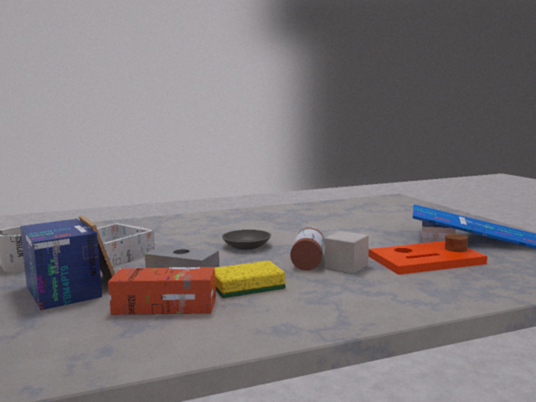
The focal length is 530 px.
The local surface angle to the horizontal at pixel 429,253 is 1 deg.
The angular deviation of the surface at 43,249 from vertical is 0 deg.
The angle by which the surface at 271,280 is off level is 90 deg.
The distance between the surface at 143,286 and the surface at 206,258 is 15 centimetres.
